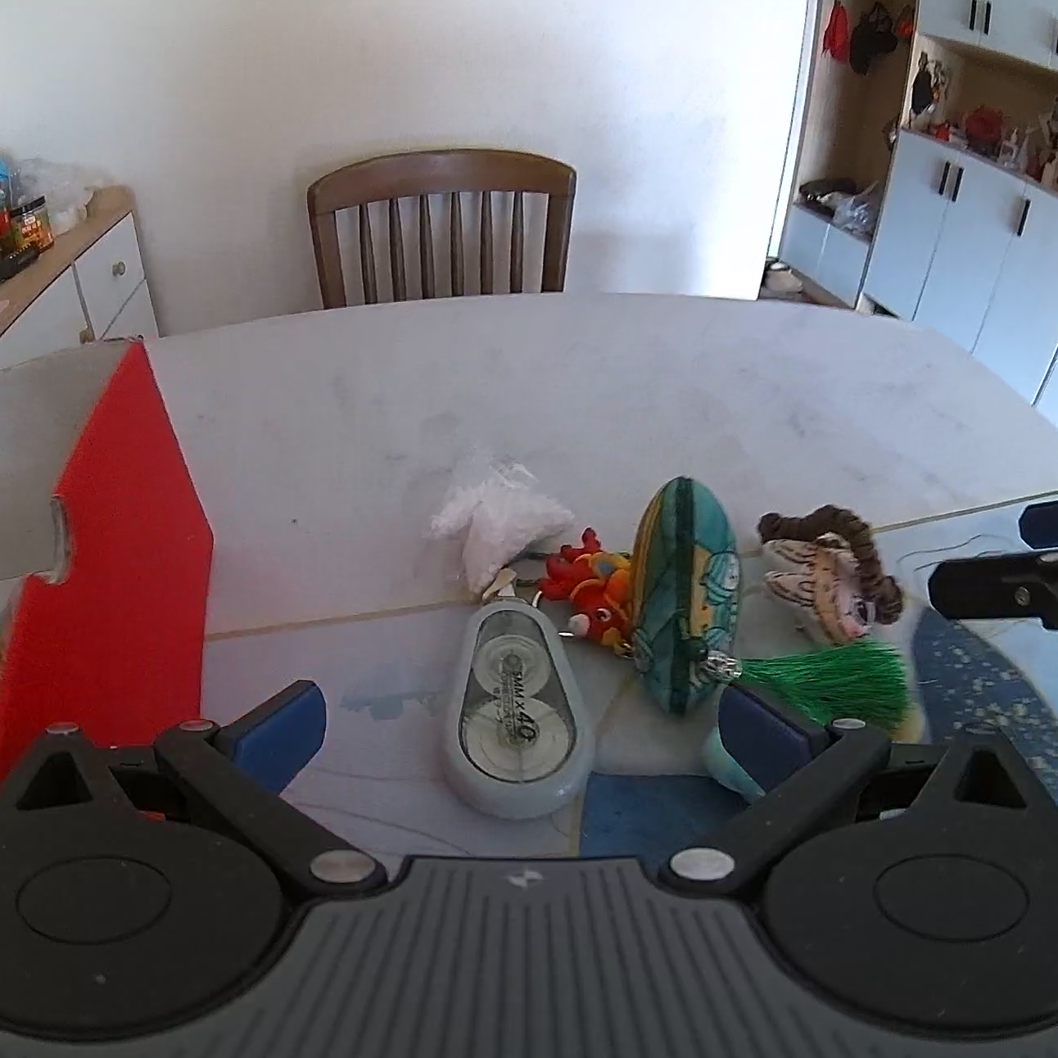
For someone standing across from the camera and looking straight back at it, is the teal oval pouch to the right or left of the green tassel? Answer: right
For a person standing where the camera is and facing the same way, which hand, left or right, is nearer to the green tassel? Answer: right
